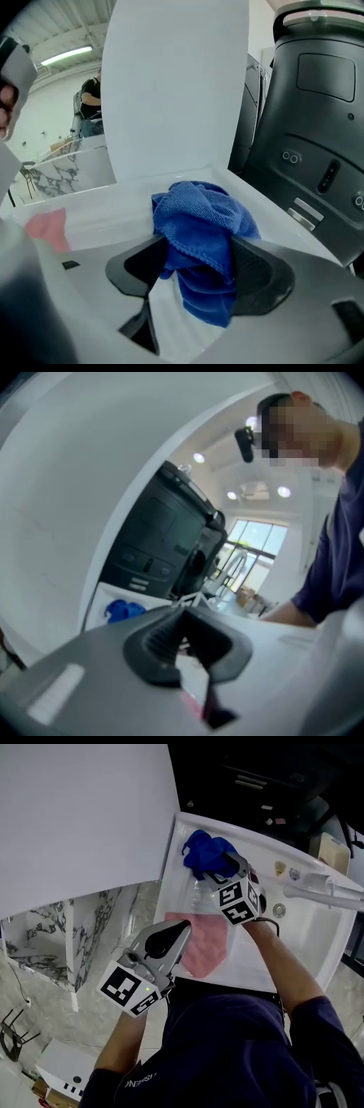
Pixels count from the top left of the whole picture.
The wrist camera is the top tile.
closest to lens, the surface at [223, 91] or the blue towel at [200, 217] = The blue towel at [200, 217].
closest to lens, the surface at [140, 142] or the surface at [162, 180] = The surface at [140, 142].
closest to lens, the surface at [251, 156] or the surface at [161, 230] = The surface at [161, 230].
